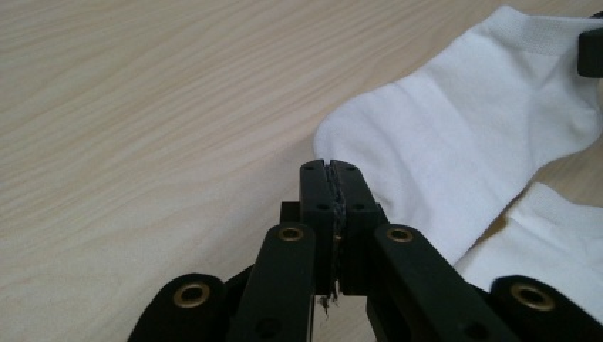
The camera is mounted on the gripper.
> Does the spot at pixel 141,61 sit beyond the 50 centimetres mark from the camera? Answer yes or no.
No.
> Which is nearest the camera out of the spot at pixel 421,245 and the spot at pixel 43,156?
Should be the spot at pixel 421,245.
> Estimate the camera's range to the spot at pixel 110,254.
Around 13.7 centimetres.
